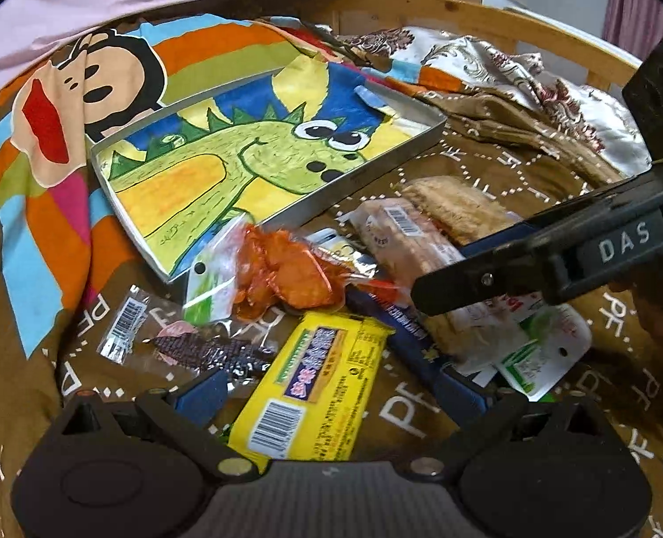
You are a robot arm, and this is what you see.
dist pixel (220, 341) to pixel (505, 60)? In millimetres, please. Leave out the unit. 550
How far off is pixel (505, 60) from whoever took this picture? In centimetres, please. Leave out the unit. 38.9
